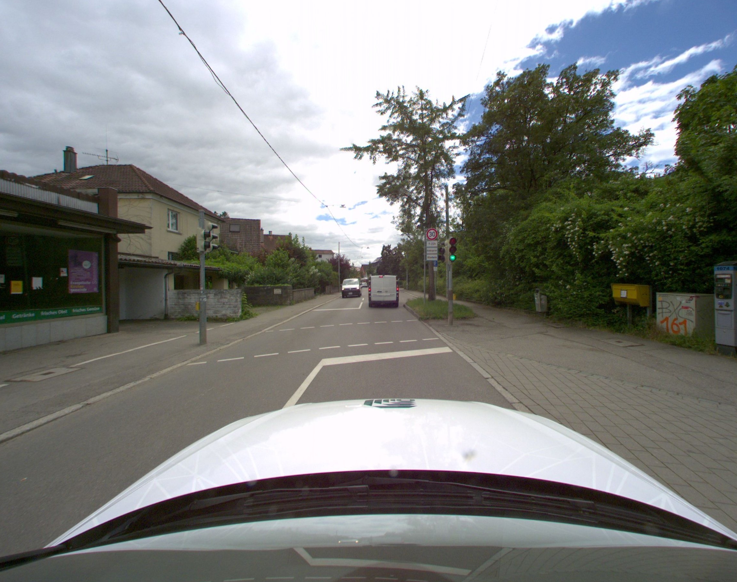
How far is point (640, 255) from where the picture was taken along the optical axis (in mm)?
8039

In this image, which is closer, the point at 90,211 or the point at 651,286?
the point at 651,286

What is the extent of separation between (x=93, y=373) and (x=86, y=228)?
493 centimetres

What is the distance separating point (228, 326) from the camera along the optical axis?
1176 centimetres

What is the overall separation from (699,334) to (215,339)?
11910mm

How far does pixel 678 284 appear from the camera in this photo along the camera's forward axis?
7.45m

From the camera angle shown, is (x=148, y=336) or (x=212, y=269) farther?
(x=212, y=269)

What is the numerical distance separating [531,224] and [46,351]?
14.5 metres

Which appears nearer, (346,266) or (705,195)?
(705,195)

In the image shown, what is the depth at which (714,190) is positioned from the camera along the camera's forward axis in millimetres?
5404

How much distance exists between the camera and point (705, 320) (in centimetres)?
659

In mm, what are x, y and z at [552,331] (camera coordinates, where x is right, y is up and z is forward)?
(5610, -1214, 9223)

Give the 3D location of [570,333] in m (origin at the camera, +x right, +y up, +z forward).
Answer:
(5.85, -1.21, 8.76)

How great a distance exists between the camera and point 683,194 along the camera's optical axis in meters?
7.44

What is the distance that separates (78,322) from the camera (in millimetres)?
9287

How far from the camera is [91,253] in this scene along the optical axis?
9.68m

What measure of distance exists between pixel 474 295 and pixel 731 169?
14.0 meters

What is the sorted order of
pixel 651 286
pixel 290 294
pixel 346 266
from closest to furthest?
pixel 651 286 → pixel 290 294 → pixel 346 266

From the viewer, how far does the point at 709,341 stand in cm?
627

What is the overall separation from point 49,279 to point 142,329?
9.41ft

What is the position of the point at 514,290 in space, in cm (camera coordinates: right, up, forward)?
(661, 4, 1371)

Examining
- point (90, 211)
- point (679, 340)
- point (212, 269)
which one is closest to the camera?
point (679, 340)

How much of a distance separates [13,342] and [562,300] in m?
14.8
